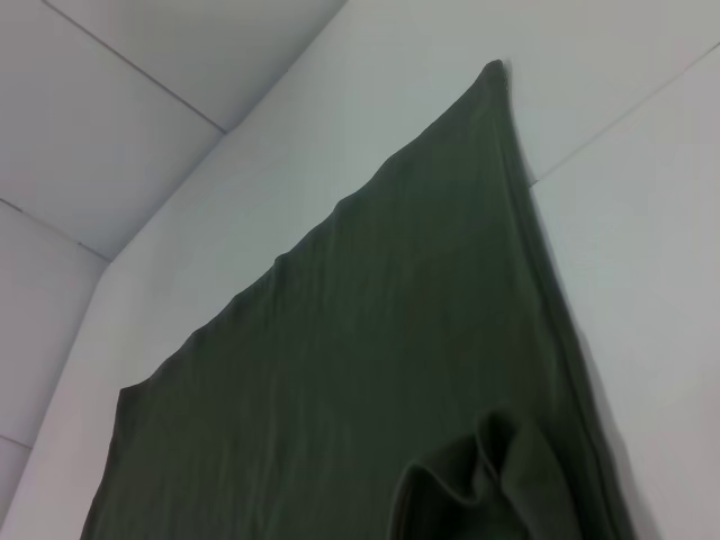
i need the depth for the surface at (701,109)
Around 30.6 centimetres.
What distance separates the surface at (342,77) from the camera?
Around 74.3 centimetres.
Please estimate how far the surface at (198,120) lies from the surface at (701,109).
Around 83.6 centimetres.
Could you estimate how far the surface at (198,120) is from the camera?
Around 102.4 centimetres.
